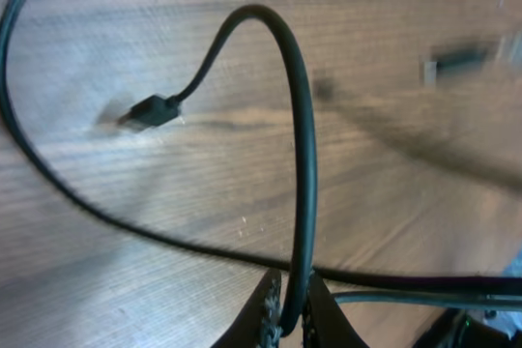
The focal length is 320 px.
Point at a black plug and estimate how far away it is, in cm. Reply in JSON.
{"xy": [156, 110], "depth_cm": 17.4}
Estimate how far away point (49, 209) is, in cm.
16.6
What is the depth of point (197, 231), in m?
0.222
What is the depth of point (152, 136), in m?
0.195
